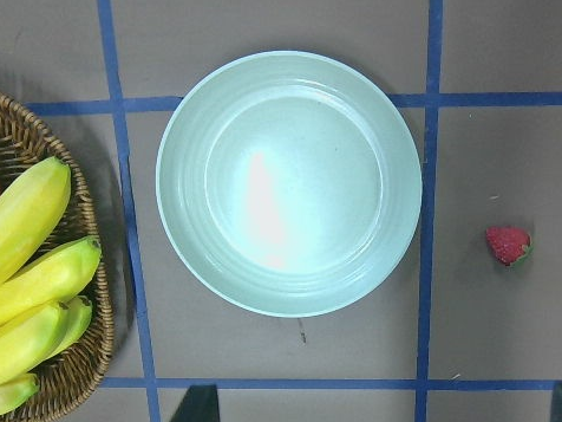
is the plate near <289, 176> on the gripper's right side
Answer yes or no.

No.

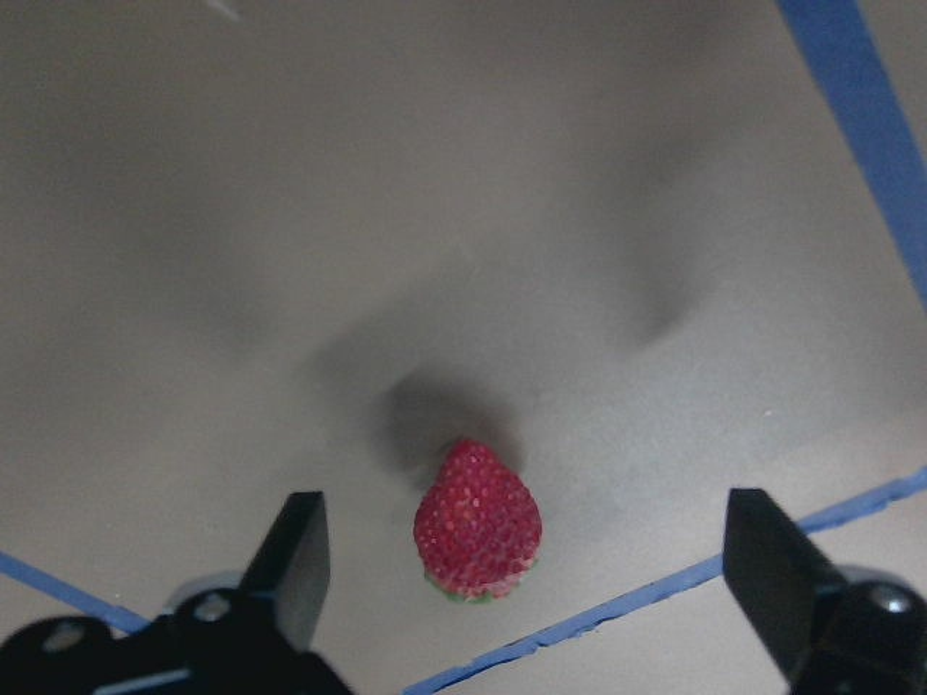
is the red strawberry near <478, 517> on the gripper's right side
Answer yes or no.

No.

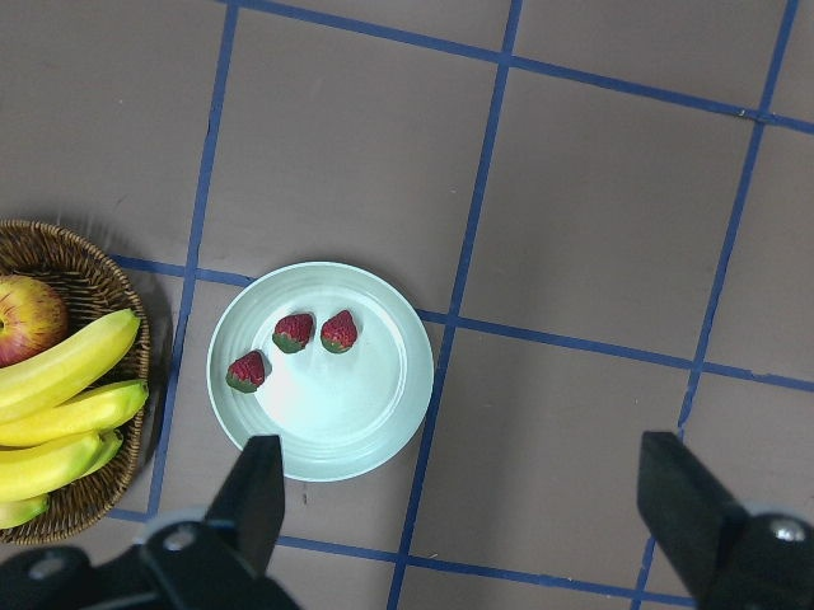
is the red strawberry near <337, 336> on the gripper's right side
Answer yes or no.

No.

